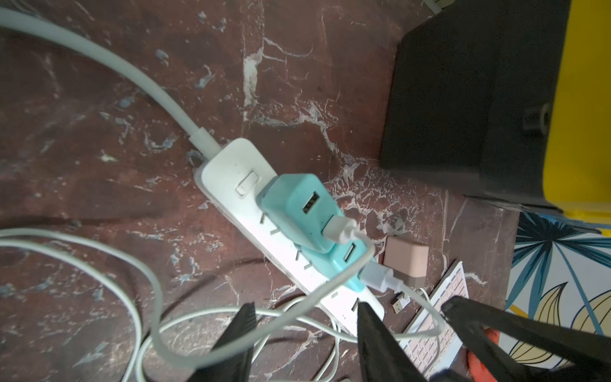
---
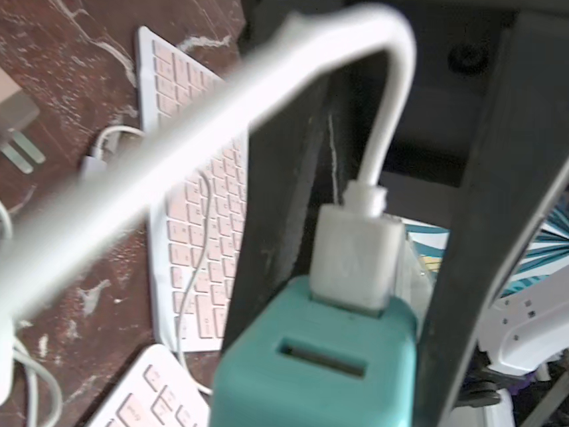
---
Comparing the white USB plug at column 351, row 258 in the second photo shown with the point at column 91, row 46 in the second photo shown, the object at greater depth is the point at column 91, row 46 in the second photo shown.
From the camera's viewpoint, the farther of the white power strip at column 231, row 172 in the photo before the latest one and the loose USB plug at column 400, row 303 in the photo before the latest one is the loose USB plug.
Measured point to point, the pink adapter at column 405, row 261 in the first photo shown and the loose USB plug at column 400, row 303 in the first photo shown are 3.0 in apart.
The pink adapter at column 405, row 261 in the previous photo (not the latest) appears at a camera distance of 9.1 in.
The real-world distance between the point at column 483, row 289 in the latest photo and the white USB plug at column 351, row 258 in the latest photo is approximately 0.9 in.
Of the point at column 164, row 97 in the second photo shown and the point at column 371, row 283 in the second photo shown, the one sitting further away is the point at column 164, row 97 in the second photo shown.
